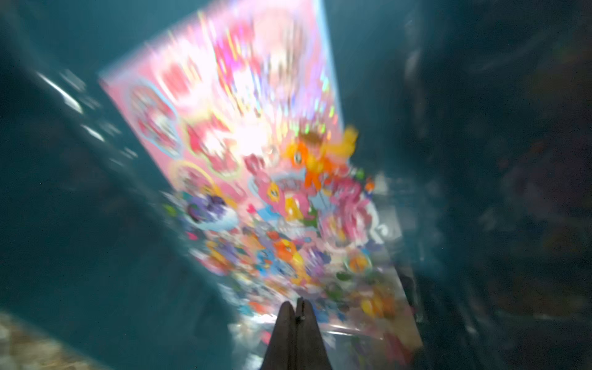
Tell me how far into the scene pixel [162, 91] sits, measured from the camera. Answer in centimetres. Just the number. 7.4
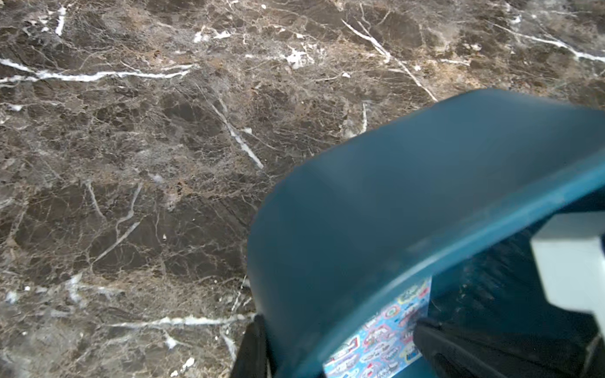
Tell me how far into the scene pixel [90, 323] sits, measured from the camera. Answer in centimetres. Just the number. 21.1
